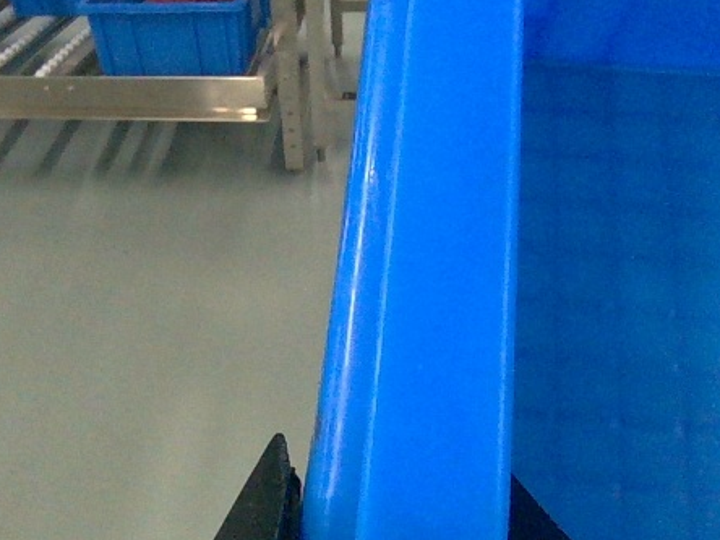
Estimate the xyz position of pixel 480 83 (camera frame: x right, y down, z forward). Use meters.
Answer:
(0.015, -0.023, 0.084)

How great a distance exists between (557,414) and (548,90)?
5.29 inches

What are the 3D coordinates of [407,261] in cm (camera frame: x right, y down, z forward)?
(0.5, -0.1, 7.5)

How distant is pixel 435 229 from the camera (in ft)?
0.25

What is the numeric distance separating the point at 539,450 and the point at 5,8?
2.10 metres

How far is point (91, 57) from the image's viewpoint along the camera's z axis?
152.5cm

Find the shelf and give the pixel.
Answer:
(30,98)

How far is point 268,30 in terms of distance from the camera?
153.7cm

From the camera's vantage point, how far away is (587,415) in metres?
0.23

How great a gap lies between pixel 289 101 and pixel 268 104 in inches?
5.32

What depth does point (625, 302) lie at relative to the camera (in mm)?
245

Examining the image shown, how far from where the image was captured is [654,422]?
0.23 metres

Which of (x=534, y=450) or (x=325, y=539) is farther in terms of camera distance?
(x=534, y=450)

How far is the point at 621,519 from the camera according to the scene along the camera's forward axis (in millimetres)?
213

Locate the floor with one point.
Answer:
[30,360]

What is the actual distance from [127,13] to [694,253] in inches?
52.58

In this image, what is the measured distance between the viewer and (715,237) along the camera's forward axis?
255 millimetres

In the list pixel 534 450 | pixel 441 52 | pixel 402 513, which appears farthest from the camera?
pixel 534 450
